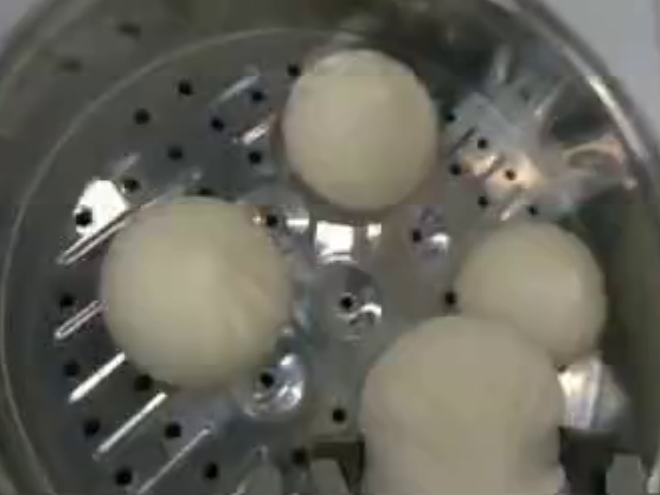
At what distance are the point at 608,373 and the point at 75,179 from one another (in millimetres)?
253

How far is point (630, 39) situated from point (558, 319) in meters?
0.421

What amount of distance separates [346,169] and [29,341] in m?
0.146

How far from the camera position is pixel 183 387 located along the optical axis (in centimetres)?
28.8

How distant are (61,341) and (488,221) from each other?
20.5 centimetres

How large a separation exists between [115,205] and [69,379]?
0.076 meters

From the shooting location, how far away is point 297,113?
30.9 centimetres

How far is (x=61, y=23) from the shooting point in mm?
252

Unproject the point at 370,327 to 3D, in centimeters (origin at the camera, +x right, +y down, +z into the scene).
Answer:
(2.0, 3.8, 31.5)

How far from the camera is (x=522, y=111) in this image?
34.4cm

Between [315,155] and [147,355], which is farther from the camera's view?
[315,155]

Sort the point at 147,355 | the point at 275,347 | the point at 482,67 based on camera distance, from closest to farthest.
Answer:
the point at 147,355, the point at 275,347, the point at 482,67

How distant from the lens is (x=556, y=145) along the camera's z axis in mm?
336

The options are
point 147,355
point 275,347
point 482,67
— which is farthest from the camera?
point 482,67

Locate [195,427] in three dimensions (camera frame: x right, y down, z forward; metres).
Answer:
(-0.055, 0.076, 0.285)

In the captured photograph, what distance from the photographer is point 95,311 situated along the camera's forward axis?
0.290m

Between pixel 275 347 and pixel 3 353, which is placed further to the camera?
pixel 275 347

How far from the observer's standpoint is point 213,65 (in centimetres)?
33.8

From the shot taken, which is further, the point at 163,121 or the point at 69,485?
the point at 163,121

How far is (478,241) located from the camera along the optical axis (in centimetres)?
33.7

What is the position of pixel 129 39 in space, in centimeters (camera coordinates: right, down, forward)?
(-8.2, -8.7, 30.3)

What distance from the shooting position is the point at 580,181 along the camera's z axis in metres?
0.325

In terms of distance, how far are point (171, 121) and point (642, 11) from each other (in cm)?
50.0
